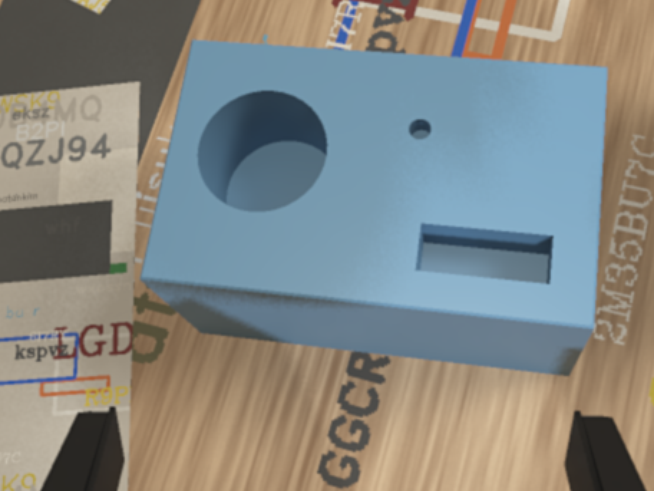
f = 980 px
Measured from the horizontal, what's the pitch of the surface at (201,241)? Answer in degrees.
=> ~0°
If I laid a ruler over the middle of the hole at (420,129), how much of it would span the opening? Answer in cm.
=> ~0.5 centimetres
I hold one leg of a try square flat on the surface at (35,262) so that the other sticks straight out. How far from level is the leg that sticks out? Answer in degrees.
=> ~90°
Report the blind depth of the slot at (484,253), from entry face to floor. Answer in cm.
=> ~1.3 centimetres
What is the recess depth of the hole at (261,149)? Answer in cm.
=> ~2.7 centimetres
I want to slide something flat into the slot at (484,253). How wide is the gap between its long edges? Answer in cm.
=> ~1.0 centimetres
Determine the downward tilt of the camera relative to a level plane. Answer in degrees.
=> ~71°
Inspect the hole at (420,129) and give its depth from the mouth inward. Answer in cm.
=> ~0.6 centimetres
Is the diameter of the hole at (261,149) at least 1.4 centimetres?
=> yep
